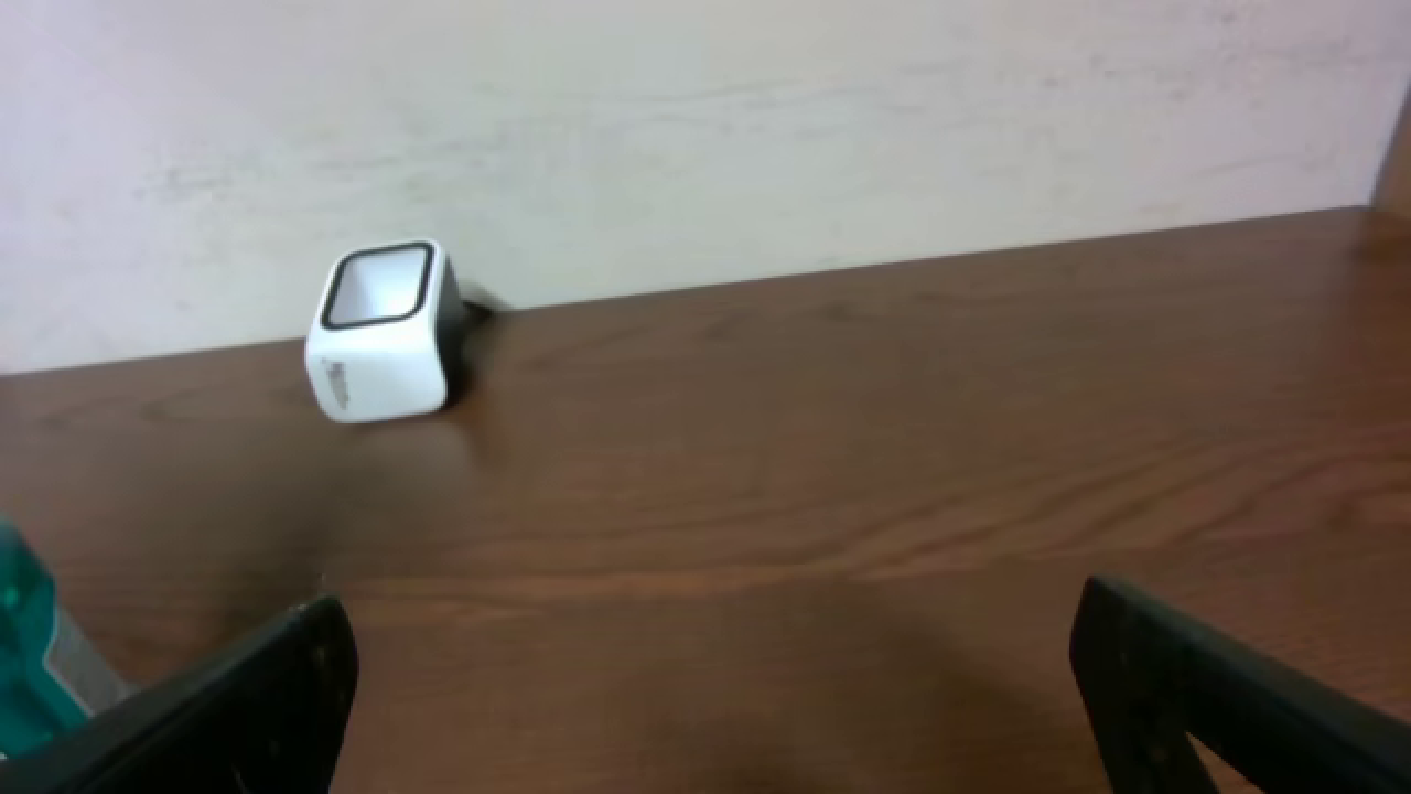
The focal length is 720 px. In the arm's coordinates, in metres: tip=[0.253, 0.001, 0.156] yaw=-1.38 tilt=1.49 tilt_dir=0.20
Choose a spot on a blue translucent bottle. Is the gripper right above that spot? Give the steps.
Blue translucent bottle: pixel (60, 684)
Spot straight below the gripper: below the image
Offset right in the image ≈ -0.202 m
Offset up in the image ≈ 0.075 m
Image right, in the arm's axes = (cos(yaw), sin(yaw)) = (cos(-1.38), sin(-1.38)) = (0.190, -0.982)
Image up, in the arm's axes = (-sin(yaw), cos(yaw)) = (0.982, 0.190)
Move = offset right · image right + offset up · image up = -0.202 · (0.190, -0.982) + 0.075 · (0.982, 0.190) = (0.035, 0.213) m
Goal = tip + move = (0.253, 0.001) + (0.035, 0.213) = (0.288, 0.214) m
Distance to move = √(0.035² + 0.213²) = 0.216 m
Lined up (within 0.02 m)? 0.216 ≥ 0.02, so no
